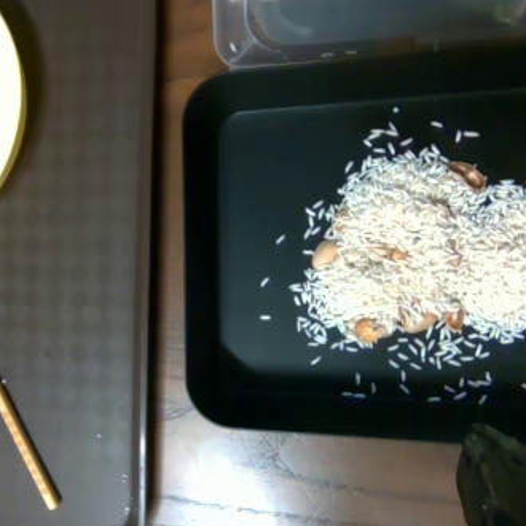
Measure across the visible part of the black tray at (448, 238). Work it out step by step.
Real size ≈ 19.4 cm
Edges: (448, 53), (448, 439)
Size in pixels = 439 − 53 = 386 px
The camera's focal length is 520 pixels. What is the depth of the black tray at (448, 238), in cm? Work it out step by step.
Distance from the camera = focal length × real size / size in pixels = 520 × 19.4 / 386 = 26.1 cm
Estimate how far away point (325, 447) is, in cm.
30.2
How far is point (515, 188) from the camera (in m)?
0.266
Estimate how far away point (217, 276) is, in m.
0.310
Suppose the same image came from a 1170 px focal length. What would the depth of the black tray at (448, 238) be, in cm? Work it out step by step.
Distance from the camera = focal length × real size / size in pixels = 1170 × 19.4 / 386 = 58.8 cm
